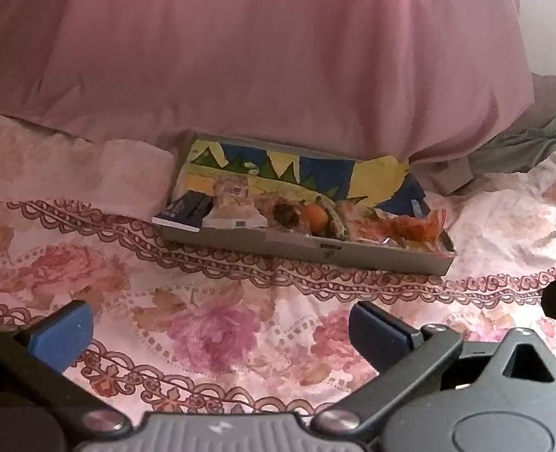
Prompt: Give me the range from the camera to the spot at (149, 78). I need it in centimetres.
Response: 67.1 centimetres

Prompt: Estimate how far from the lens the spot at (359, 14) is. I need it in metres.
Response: 0.583 metres

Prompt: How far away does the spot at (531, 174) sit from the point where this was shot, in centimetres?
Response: 71.5 centimetres

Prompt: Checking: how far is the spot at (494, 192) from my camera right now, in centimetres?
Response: 62.2 centimetres

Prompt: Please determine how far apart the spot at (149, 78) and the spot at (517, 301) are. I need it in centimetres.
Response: 69.3 centimetres

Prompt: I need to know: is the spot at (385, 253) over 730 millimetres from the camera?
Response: no

